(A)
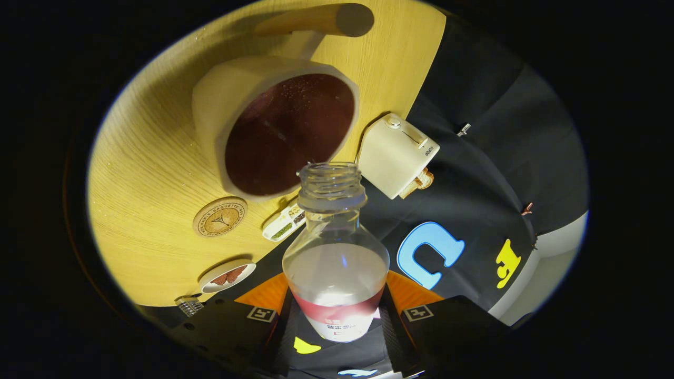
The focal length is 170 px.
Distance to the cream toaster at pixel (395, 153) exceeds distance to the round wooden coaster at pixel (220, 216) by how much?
about 0.14 meters

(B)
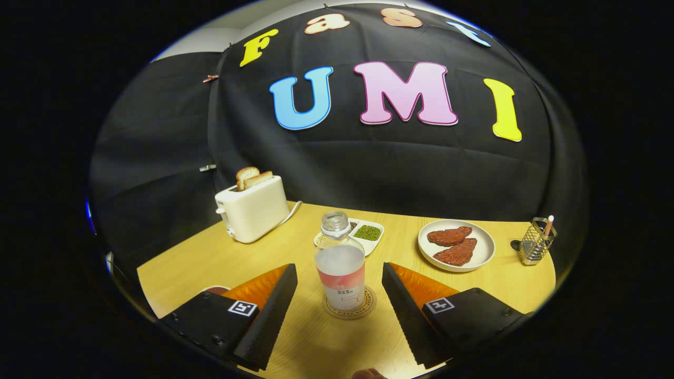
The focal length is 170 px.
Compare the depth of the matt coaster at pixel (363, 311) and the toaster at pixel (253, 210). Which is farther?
the toaster

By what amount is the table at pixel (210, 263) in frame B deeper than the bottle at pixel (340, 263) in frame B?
about 0.17 meters

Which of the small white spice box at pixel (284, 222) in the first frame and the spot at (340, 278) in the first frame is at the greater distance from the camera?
the small white spice box at pixel (284, 222) in the first frame

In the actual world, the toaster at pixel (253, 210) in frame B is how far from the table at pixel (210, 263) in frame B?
about 0.22 meters

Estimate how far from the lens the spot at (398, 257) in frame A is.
about 0.62 meters

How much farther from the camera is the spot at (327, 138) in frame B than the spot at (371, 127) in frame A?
0.25 meters

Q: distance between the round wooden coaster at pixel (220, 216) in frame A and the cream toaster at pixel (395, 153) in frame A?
about 0.35 meters

